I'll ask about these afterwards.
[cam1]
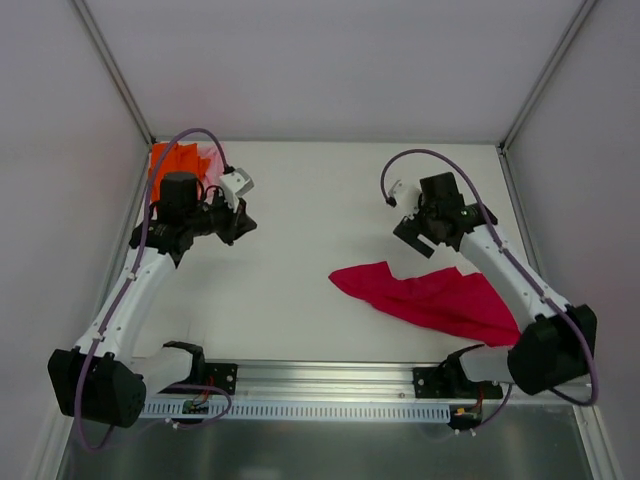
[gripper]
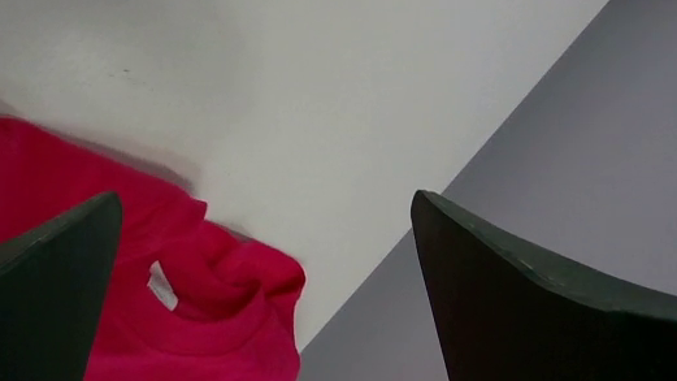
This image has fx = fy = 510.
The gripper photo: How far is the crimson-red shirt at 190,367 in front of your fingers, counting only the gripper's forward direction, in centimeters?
0.9 cm
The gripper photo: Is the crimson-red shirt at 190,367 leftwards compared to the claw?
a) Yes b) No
a
